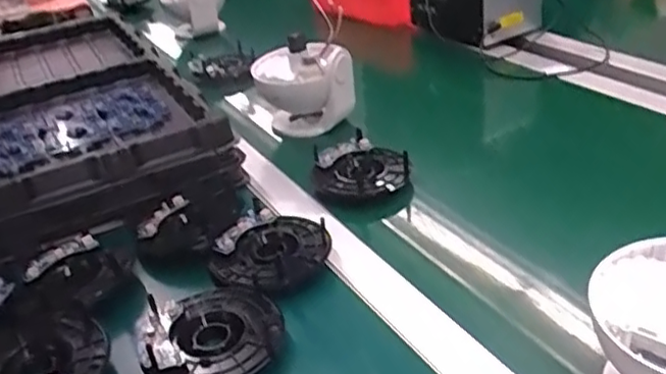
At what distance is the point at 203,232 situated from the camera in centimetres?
56.2

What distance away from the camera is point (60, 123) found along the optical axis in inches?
31.73

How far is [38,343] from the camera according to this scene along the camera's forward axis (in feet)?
1.57

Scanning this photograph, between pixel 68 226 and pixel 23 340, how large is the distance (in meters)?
0.15

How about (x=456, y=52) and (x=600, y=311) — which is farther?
(x=456, y=52)

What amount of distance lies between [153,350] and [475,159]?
858 mm

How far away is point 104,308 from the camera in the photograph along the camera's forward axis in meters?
0.52

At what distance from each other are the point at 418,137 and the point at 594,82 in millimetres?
386

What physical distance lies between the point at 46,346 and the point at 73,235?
14.9 cm

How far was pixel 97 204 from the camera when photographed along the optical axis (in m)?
0.62

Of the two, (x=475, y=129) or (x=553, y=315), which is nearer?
(x=553, y=315)

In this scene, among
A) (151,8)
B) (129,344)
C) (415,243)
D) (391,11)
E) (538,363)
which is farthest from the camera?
(151,8)

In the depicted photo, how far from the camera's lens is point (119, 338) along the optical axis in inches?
20.95

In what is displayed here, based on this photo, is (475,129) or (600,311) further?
(475,129)

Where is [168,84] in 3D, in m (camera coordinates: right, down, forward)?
(-0.202, -0.127, 0.817)

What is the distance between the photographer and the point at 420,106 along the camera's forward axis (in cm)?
122.3

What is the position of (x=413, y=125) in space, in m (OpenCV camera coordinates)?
(0.153, -0.116, 1.263)

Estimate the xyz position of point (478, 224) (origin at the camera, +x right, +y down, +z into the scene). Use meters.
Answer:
(0.279, 0.072, 1.271)

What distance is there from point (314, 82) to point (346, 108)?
0.06 m

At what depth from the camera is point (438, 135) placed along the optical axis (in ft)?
4.00

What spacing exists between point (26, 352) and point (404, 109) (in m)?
0.89

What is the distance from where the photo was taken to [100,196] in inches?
24.25

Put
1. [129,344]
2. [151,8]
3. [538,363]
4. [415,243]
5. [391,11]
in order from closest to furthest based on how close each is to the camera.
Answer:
[538,363]
[129,344]
[415,243]
[391,11]
[151,8]
